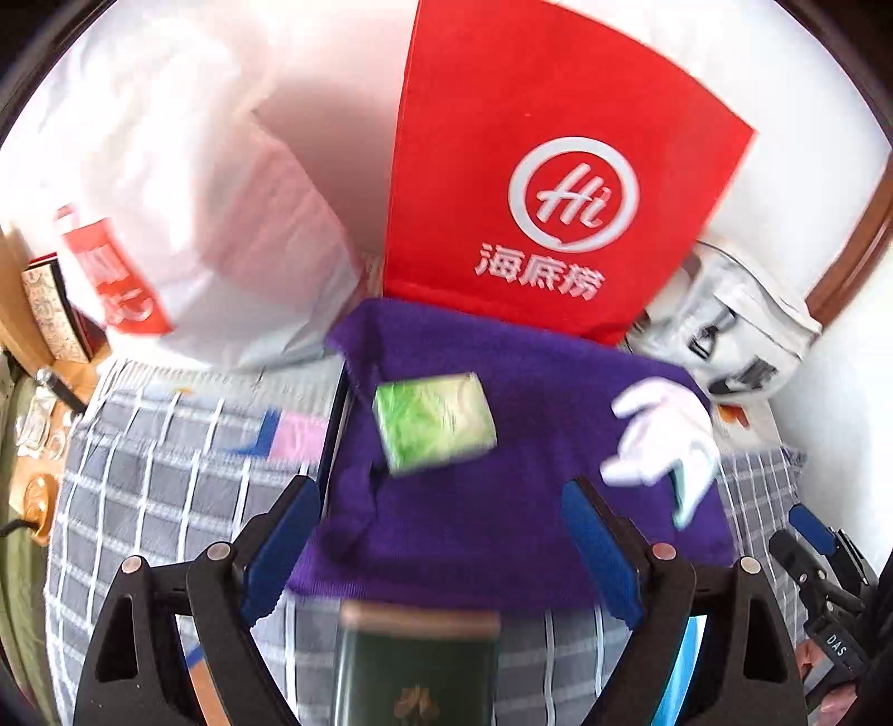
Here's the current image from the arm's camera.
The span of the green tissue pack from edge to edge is seventy-five millimetres.
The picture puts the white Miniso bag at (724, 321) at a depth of two hundred fifty-five millimetres.
